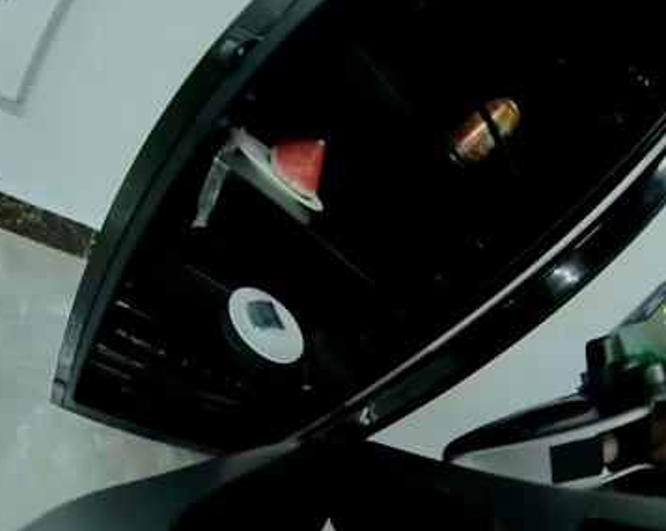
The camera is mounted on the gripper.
i need the depth for the spot at pixel column 86, row 446
In centimeters, please. Reply in plain English.
29.9 centimetres or so.
what is distance of the spot at pixel column 105, row 230 to the camera
In centimeters, please. Reply in plain English.
Somewhere near 19.6 centimetres.
Let me know how far beyond the spot at pixel column 234, row 138 the spot at pixel column 84, row 118 sits along the viewing direction. In centimeters, please. Reply in plain English.
Something like 10.9 centimetres.
Tell me if the spot at pixel column 166, row 449 is farther away than the spot at pixel column 105, row 436.
Yes
Guess how far the spot at pixel column 83, row 457 is from the lens. In centimeters, please. Reply in plain English.
Around 28.2 centimetres.
